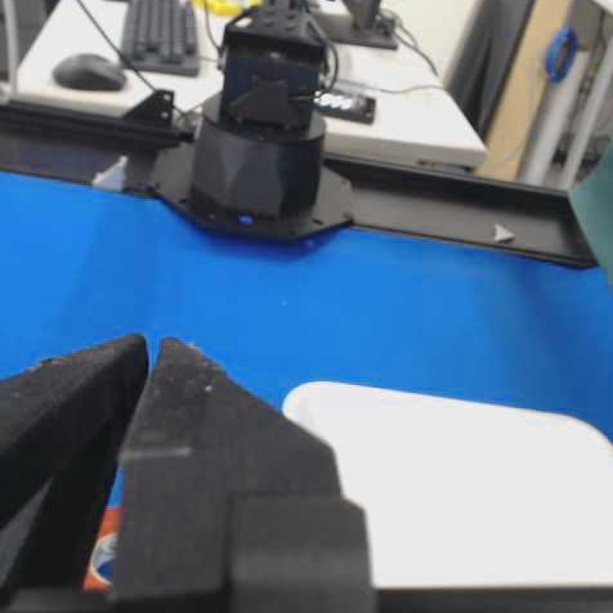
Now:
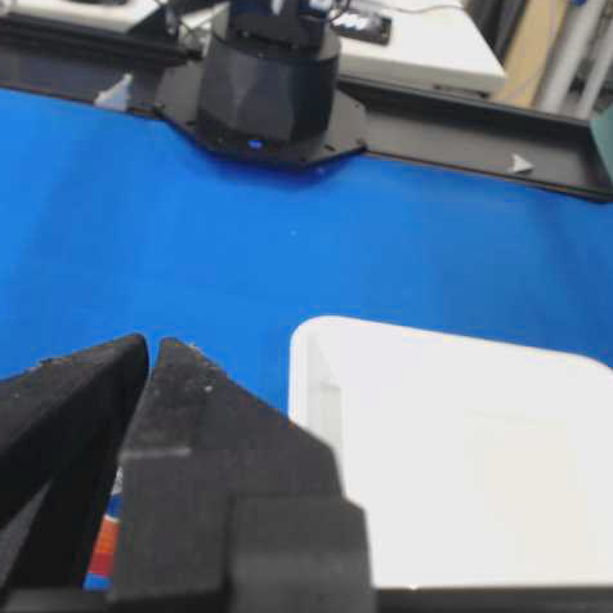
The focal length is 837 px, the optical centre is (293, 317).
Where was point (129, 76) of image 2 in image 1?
[125, 158]
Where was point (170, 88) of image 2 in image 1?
[164, 168]
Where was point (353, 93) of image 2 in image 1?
[339, 170]
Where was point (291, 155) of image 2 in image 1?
[281, 229]
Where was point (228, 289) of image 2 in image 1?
[222, 358]
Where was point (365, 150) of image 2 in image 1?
[352, 223]
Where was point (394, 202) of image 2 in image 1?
[381, 272]
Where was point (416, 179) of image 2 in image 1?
[402, 250]
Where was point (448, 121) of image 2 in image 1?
[432, 194]
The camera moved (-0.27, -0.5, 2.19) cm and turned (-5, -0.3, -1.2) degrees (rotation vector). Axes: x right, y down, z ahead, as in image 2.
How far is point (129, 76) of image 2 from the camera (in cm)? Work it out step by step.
In image 1: (125, 158)
Lens distortion: small
Without the rotation = (125, 158) rotated by (5, 0.3, 1.2) degrees = (130, 78)
Parallax in y = 78 - 76 = 2 px, too small to triangulate
Depth by eye ≈ 88.6 cm
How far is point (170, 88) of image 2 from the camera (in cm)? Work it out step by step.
In image 1: (164, 168)
Lens distortion: small
Without the rotation = (164, 168) rotated by (5, 0.3, 1.2) degrees = (170, 89)
Parallax in y = 89 - 88 = 1 px, too small to triangulate
Depth by eye ≈ 84.3 cm
